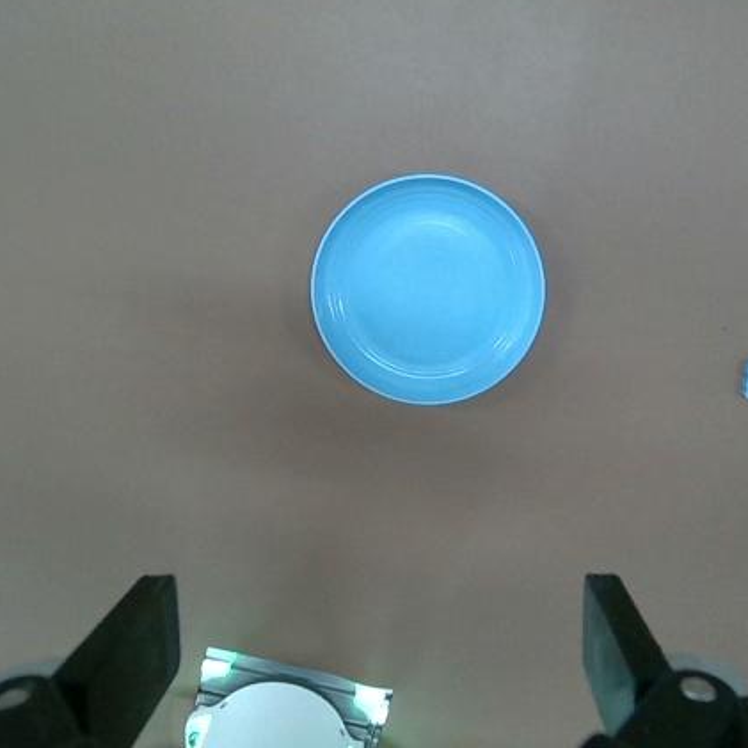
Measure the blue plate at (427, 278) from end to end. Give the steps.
Real span ≈ 19.7 cm
Endpoints: (311, 289), (544, 289)
Span in the image = 544 - 311 = 233 px
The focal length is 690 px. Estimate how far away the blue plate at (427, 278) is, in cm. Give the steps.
Depth = focal length * real span / span in the image = 690 * 19.7 / 233 = 58.3 cm
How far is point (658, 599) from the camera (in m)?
0.682
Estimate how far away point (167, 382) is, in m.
0.627
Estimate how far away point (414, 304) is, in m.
0.601
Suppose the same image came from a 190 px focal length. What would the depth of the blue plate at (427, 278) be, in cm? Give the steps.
Depth = focal length * real span / span in the image = 190 * 19.7 / 233 = 16.1 cm
